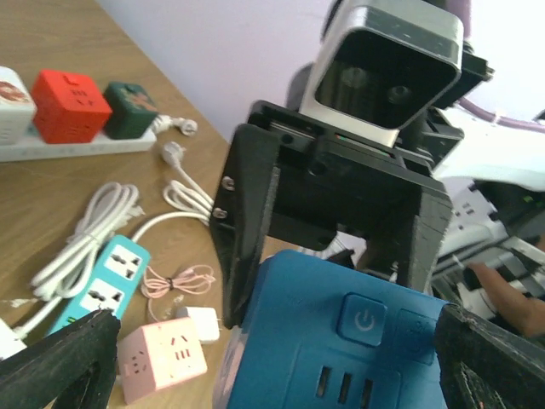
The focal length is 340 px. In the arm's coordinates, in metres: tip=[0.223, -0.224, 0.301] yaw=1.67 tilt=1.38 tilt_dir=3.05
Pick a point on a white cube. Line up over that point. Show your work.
White cube: at (18, 106)
Going straight down, the gripper lands at: (273, 327)
Gap right in the picture ≈ -0.148 m
Gap up in the picture ≈ 0.254 m
Picture right, in the arm's axes = (cos(yaw), sin(yaw)) = (cos(1.67), sin(1.67)) = (-0.099, 0.995)
Picture up, in the arm's axes = (-sin(yaw), cos(yaw)) = (-0.995, -0.099)
Move = gap right × picture right + gap up × picture up = -0.148 × (-0.099, 0.995) + 0.254 × (-0.995, -0.099) = (-0.238, -0.172) m
Target = tip + move = (0.223, -0.224) + (-0.238, -0.172) = (-0.015, -0.396) m
Distance to move = √((-0.238)² + (-0.172)²) = 0.294 m
Already lined up (within 0.02 m)? 0.294 ≥ 0.02, so no
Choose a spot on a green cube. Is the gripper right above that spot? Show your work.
Green cube: at (134, 111)
Going straight down, the gripper lands at: (273, 327)
Gap right in the picture ≈ -0.063 m
Gap up in the picture ≈ 0.364 m
Picture right, in the arm's axes = (cos(yaw), sin(yaw)) = (cos(1.67), sin(1.67)) = (-0.099, 0.995)
Picture up, in the arm's axes = (-sin(yaw), cos(yaw)) = (-0.995, -0.099)
Move = gap right × picture right + gap up × picture up = -0.063 × (-0.099, 0.995) + 0.364 × (-0.995, -0.099) = (-0.356, -0.099) m
Target = tip + move = (0.223, -0.224) + (-0.356, -0.099) = (-0.133, -0.323) m
Distance to move = √((-0.356)² + (-0.099)²) = 0.370 m
Lined up (within 0.02 m)? 0.370 ≥ 0.02, so no
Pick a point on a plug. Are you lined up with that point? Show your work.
Plug: at (203, 315)
Going straight down, the gripper lands at: (273, 327)
Gap right in the picture ≈ 0.125 m, after correcting for the viewing angle (in raw pixels, the point is left of the landing spot)
Gap up in the picture ≈ 0.174 m
Picture right, in the arm's axes = (cos(yaw), sin(yaw)) = (cos(1.67), sin(1.67)) = (-0.099, 0.995)
Picture up, in the arm's axes = (-sin(yaw), cos(yaw)) = (-0.995, -0.099)
Move = gap right × picture right + gap up × picture up = 0.125 × (-0.099, 0.995) + 0.174 × (-0.995, -0.099) = (-0.186, 0.107) m
Target = tip + move = (0.223, -0.224) + (-0.186, 0.107) = (0.037, -0.117) m
Distance to move = √((-0.186)² + 0.107²) = 0.215 m
Lined up (within 0.02 m)? 0.215 ≥ 0.02, so no
